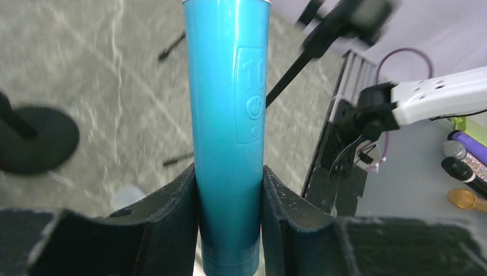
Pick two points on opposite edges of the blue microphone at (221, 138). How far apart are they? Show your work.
Real size: about 3.0 cm
Opposite edges: (193, 138), (263, 138)
Size in the image = 263 - 193 = 70 px
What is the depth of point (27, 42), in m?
0.41
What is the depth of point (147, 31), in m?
0.50
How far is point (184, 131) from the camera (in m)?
0.44
